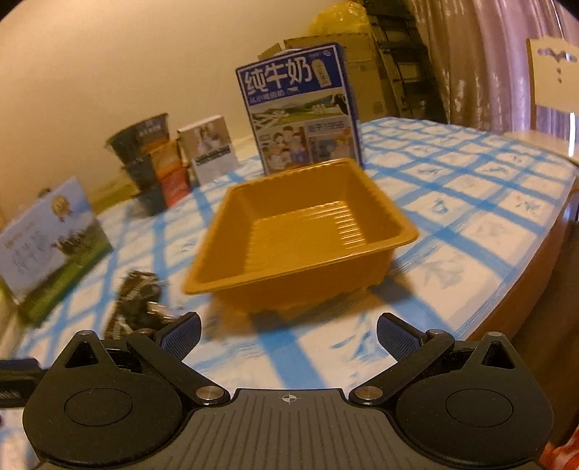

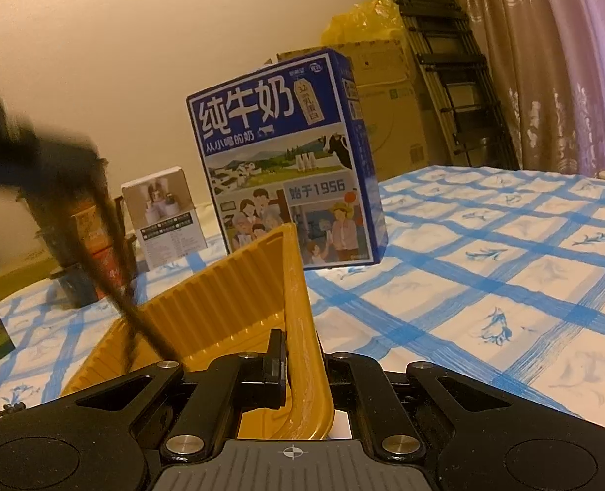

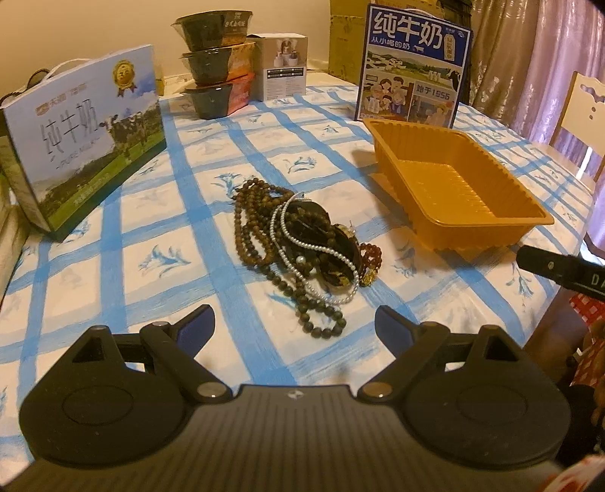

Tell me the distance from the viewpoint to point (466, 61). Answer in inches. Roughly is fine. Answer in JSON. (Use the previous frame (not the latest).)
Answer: {"answer_in": 58}
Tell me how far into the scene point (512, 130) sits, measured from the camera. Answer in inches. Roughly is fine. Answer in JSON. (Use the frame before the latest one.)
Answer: {"answer_in": 62}
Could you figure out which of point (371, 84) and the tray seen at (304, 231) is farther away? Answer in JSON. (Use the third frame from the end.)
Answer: {"answer": "point (371, 84)"}
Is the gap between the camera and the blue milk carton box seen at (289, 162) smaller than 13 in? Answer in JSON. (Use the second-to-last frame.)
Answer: {"answer": false}
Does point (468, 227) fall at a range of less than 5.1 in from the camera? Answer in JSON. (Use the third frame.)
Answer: {"answer": false}
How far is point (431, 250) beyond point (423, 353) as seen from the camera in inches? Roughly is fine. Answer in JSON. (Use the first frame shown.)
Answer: {"answer_in": 8}
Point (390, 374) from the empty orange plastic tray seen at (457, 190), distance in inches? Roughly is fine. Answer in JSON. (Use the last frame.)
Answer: {"answer_in": 17}
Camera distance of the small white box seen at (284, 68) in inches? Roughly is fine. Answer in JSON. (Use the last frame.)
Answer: {"answer_in": 25}
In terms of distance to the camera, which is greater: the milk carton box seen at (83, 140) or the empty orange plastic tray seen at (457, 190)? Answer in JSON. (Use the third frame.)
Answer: {"answer": "empty orange plastic tray"}
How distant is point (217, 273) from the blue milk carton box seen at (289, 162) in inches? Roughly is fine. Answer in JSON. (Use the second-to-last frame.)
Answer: {"answer_in": 9}
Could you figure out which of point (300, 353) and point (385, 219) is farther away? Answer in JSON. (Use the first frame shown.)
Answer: {"answer": "point (385, 219)"}
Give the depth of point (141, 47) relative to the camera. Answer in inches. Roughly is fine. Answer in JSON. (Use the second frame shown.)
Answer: {"answer_in": 44}
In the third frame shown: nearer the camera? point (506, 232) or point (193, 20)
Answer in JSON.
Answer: {"answer": "point (506, 232)"}
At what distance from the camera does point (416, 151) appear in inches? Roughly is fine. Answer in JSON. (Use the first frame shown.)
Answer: {"answer_in": 23}
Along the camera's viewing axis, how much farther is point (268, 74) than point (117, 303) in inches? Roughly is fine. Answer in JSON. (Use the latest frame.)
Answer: {"answer_in": 16}
